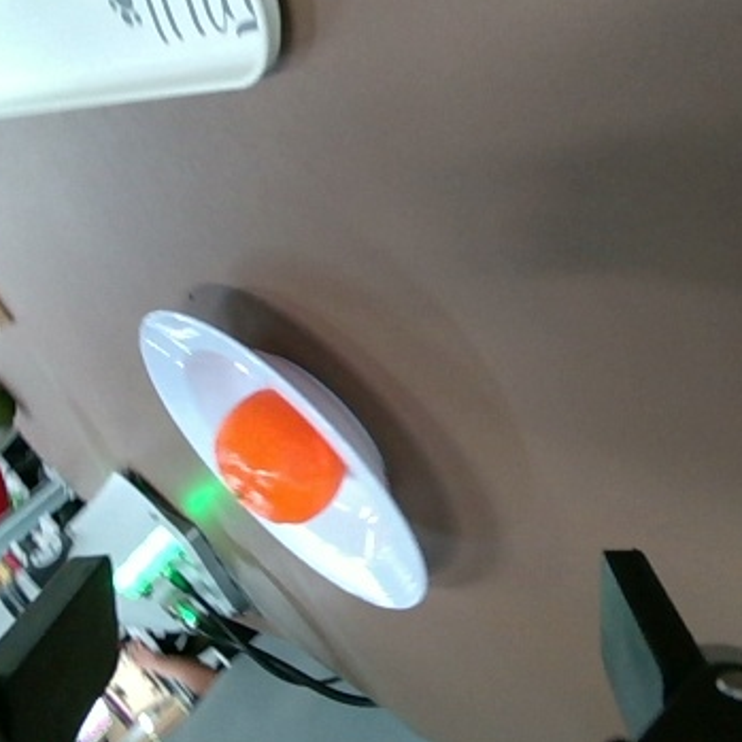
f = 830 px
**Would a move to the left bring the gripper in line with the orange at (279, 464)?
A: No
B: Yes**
B

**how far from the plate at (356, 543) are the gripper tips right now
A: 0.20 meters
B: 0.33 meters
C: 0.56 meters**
B

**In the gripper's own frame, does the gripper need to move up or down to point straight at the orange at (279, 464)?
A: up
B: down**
B

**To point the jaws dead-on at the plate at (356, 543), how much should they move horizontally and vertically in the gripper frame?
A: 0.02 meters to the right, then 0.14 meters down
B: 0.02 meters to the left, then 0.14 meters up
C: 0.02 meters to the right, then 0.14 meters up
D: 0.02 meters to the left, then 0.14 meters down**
D

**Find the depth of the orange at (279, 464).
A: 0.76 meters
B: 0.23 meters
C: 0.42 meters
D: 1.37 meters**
C

